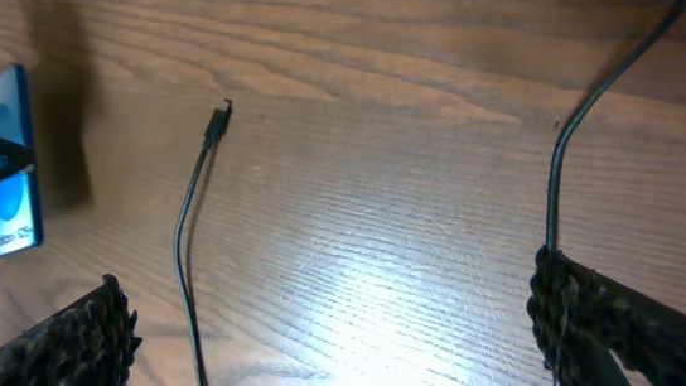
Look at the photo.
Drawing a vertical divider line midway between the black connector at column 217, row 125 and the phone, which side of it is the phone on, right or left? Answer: left
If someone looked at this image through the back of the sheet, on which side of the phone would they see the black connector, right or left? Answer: left
